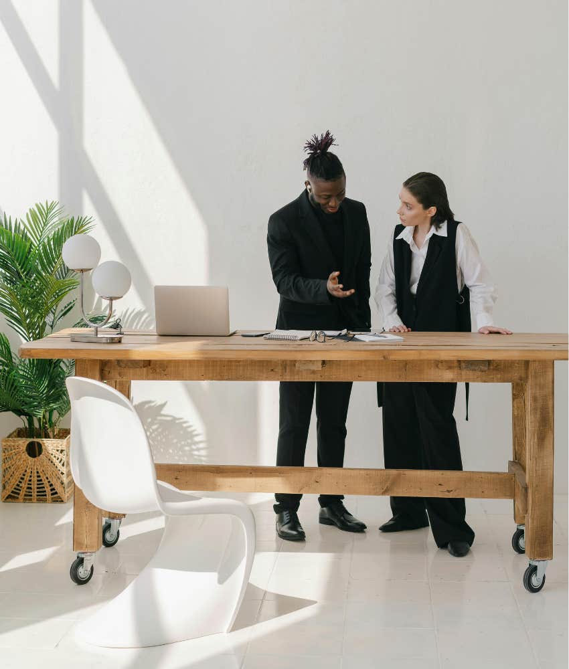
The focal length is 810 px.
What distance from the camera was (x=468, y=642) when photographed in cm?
274

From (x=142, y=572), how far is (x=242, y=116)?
2657 millimetres

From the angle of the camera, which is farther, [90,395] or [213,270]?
[213,270]

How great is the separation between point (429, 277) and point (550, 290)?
1210 millimetres

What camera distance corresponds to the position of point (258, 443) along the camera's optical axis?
15.5ft

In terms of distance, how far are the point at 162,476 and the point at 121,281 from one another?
2.68 feet

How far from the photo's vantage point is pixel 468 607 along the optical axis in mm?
3014

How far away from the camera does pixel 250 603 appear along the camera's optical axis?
3.03m

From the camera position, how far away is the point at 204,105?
14.9ft

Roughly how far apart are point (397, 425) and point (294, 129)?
5.90ft

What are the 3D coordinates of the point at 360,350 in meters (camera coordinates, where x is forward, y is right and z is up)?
(2.93, 0.27, -0.06)

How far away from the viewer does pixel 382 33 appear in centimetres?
440

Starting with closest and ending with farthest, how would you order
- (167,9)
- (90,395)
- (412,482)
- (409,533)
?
(90,395) < (412,482) < (409,533) < (167,9)

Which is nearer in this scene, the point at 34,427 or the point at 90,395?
the point at 90,395

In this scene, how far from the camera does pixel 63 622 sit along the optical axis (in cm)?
288

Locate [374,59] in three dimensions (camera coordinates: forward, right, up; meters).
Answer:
(4.42, 0.49, 1.50)

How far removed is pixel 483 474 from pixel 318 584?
0.80 meters

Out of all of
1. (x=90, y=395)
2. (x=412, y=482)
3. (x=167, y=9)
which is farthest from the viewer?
(x=167, y=9)

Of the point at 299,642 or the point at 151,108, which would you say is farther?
the point at 151,108

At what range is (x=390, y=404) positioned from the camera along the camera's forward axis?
3.75 meters

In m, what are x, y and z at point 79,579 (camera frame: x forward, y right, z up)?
(3.18, -0.81, -0.96)

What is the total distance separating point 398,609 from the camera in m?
3.00

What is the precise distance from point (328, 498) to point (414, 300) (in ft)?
3.55
